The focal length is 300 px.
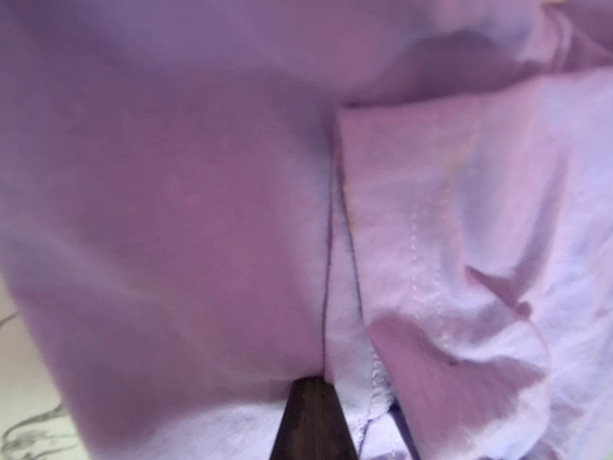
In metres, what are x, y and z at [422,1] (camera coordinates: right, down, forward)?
(0.024, -0.044, 0.060)

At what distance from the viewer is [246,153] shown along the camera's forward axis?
0.064m

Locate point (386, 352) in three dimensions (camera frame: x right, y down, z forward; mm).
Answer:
(23, 33, 85)

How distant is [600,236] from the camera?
3.95 inches

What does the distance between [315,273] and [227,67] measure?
0.156 feet

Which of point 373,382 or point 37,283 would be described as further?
point 373,382

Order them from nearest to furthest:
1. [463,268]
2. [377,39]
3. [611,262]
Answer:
[377,39] < [463,268] < [611,262]

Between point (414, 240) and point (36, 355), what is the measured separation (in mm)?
93

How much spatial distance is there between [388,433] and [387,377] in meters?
0.027

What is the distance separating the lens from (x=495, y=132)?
0.229 feet

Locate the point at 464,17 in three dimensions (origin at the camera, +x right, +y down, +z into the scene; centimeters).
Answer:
(3.4, -4.2, 6.2)

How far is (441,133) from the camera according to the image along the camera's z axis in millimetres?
66

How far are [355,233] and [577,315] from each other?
10.6 cm

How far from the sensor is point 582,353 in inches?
5.00

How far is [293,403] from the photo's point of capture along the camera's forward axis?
0.082 meters

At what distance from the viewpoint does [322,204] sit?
70 millimetres

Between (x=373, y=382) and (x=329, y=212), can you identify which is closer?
(x=329, y=212)

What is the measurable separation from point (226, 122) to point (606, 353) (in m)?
0.186

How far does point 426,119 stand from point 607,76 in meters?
0.057

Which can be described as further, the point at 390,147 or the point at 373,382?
the point at 373,382

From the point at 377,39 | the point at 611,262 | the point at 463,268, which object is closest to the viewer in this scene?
the point at 377,39

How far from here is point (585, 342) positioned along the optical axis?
0.408 ft

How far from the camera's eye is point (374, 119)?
0.063m
